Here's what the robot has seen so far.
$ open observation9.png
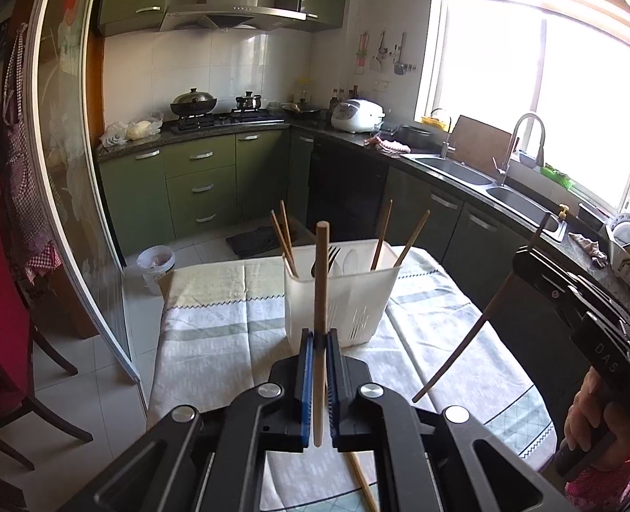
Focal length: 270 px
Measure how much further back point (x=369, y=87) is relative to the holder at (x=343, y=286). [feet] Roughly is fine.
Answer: 5 ft
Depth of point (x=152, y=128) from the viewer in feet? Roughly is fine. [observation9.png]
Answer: 5 ft
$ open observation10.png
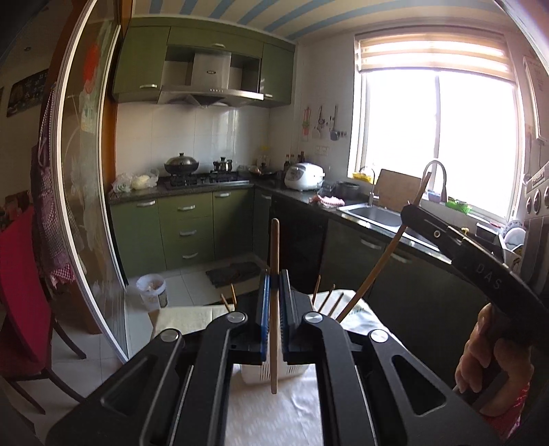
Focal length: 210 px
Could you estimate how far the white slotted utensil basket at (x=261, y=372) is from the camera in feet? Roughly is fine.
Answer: 1 ft
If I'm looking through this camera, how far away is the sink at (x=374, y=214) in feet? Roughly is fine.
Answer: 4 ft
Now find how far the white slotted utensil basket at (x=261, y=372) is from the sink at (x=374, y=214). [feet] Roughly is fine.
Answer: 4 ft
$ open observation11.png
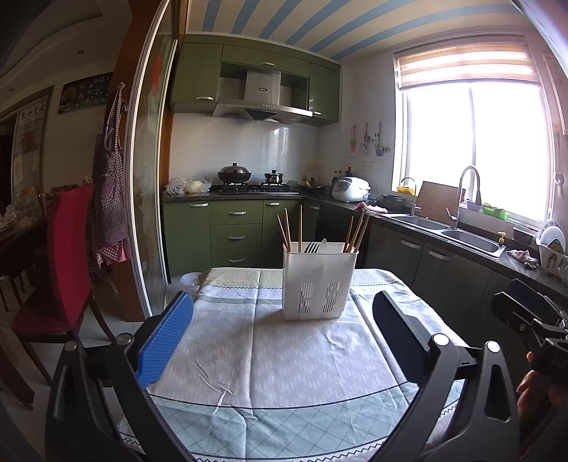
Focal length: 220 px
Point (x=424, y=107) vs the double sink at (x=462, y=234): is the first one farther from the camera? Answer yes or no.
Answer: yes
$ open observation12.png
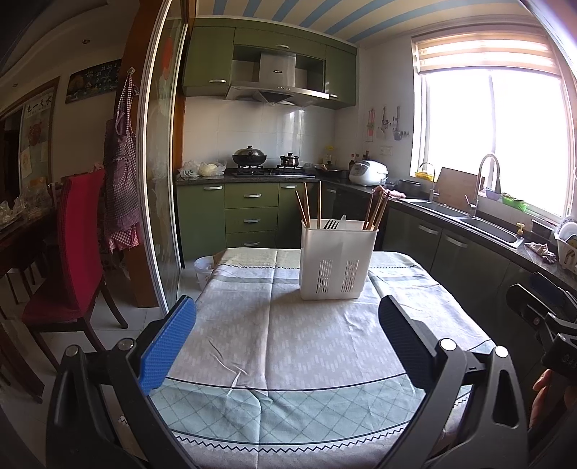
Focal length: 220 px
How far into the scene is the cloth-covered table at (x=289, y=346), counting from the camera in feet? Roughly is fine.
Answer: 1 ft
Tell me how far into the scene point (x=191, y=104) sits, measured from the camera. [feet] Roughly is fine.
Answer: 6 ft
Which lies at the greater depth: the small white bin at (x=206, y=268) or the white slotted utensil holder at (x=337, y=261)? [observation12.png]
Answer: the small white bin
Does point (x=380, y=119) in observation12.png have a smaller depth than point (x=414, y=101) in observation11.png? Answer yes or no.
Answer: no
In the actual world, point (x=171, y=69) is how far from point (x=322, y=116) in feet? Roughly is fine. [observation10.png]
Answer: 5 ft
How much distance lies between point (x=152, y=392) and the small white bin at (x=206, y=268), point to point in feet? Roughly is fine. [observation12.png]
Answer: 5 ft
